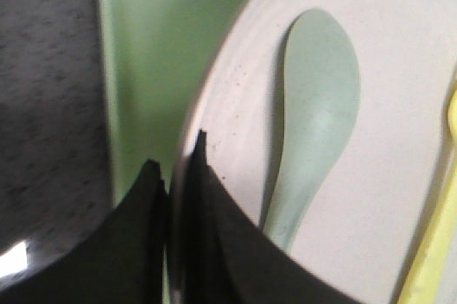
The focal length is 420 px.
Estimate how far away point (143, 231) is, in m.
0.080
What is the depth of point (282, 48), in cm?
15.8
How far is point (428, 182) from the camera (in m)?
0.208
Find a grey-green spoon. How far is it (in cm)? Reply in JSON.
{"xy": [320, 67], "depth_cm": 17.0}
